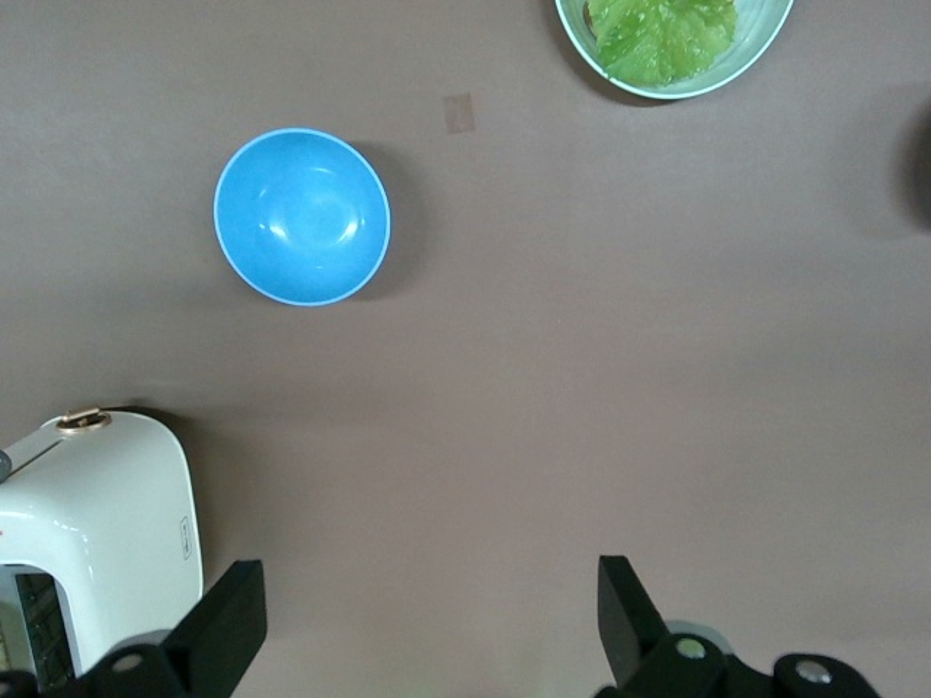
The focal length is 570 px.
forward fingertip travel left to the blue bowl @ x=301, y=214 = 32.0 cm
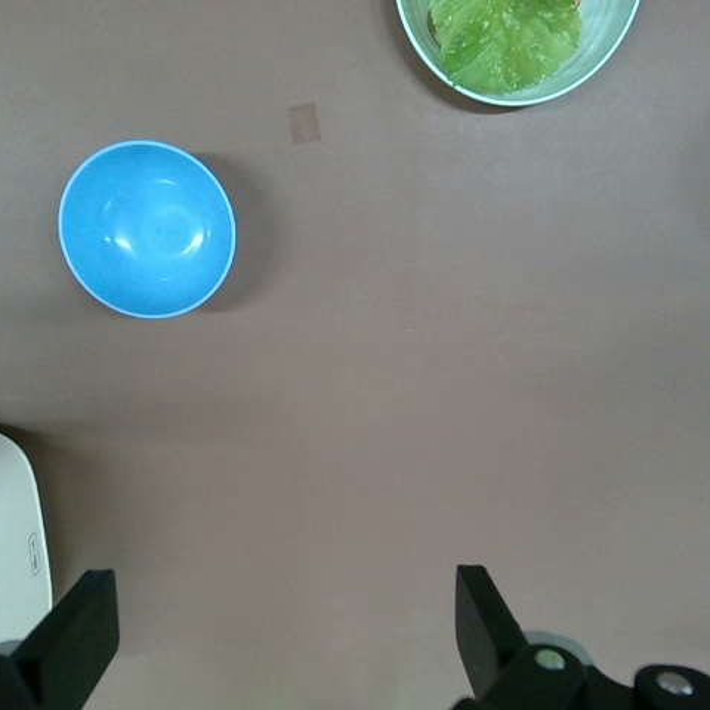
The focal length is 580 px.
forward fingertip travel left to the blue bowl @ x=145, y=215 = 32.3 cm
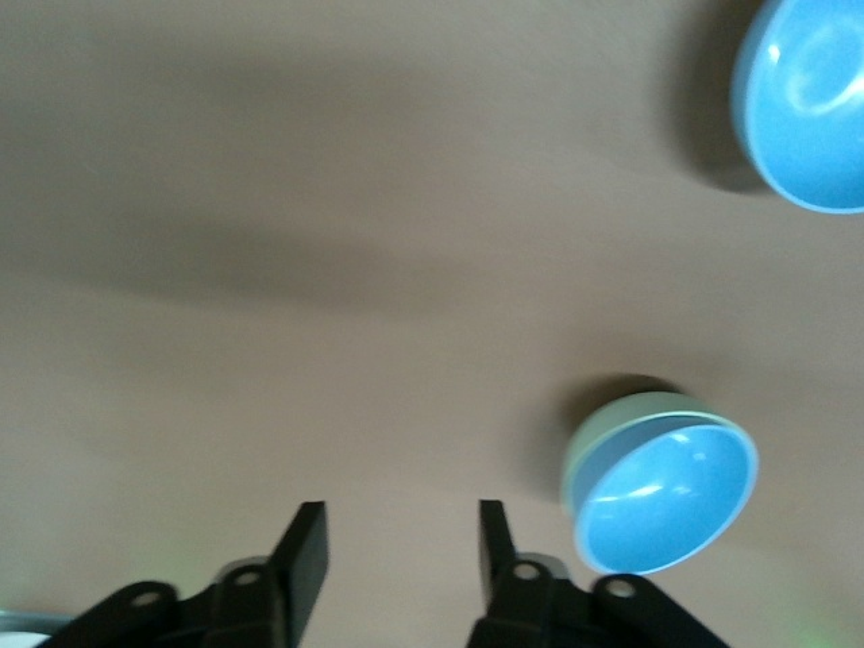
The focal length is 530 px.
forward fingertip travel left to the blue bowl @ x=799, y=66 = 12.7 cm
